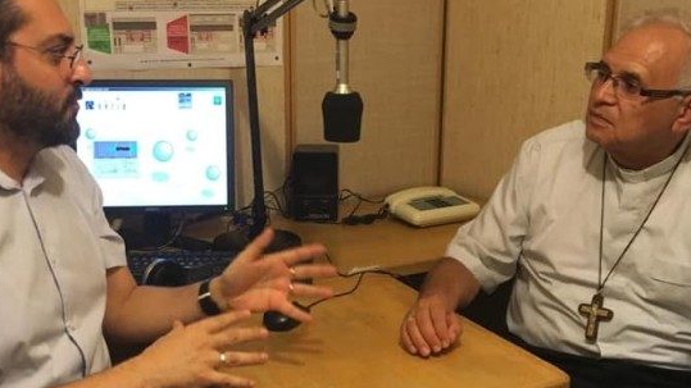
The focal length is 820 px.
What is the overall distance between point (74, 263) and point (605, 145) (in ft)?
3.73

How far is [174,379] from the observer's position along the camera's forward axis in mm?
1217

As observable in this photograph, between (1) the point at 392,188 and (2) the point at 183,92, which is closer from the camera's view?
(2) the point at 183,92

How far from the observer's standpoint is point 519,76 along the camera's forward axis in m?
2.37

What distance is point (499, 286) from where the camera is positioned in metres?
2.21

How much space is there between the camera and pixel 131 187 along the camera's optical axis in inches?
86.5

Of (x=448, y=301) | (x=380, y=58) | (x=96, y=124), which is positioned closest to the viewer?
(x=448, y=301)

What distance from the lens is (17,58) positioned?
129 centimetres

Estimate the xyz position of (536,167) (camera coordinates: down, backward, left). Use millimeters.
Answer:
(-64, -1987, -454)

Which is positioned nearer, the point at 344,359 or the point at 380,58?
the point at 344,359

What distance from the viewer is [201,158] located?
87.8 inches

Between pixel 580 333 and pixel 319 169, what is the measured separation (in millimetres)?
897

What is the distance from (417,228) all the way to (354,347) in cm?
87

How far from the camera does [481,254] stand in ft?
6.56

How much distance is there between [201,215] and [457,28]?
3.26 feet

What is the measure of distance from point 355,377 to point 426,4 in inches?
60.0

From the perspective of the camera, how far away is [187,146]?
7.26ft

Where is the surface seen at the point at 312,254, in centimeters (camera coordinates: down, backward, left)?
(11, -155, 6)

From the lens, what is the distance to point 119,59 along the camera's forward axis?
7.42ft

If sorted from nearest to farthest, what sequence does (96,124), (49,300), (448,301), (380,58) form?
1. (49,300)
2. (448,301)
3. (96,124)
4. (380,58)

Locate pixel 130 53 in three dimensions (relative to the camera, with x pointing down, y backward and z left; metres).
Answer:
(-0.39, -2.27, 0.60)

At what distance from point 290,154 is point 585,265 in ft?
3.27

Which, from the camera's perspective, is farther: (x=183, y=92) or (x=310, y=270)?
(x=183, y=92)
